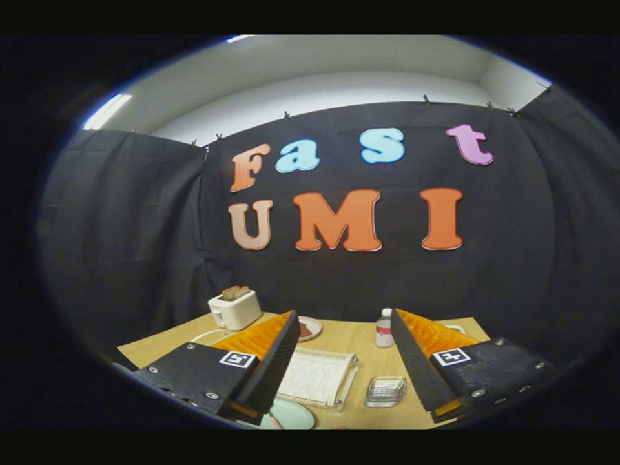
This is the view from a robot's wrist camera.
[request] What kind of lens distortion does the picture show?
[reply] Wide fisheye distortion with dark edges
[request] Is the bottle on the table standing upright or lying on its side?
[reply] The bottle is standing upright.
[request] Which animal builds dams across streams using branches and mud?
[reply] The beaver
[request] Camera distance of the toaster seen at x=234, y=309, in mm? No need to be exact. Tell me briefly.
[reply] Roughly 635 millimeters.
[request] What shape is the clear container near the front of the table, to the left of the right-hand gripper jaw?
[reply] It is roughly rectangular with rounded corners.
